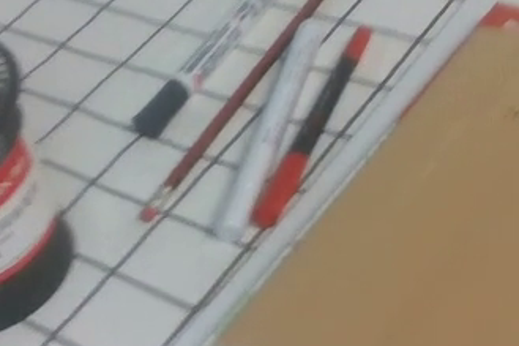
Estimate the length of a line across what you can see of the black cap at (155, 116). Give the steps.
True size ≈ 3.6 cm
Opposite edges: (140, 134), (184, 84)
Apparent size = sqrt((184 - 140)^2 + (134 - 84)^2) = 67 px
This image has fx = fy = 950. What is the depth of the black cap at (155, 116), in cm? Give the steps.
Distance from the camera = focal length * true size / apparent size = 950 * 3.6 / 67 = 51.0 cm
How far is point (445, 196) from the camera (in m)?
0.391
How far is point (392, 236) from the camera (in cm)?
38.3
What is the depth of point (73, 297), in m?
0.426
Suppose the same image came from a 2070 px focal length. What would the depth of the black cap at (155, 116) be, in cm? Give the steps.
Distance from the camera = focal length * true size / apparent size = 2070 * 3.6 / 67 = 111.2 cm
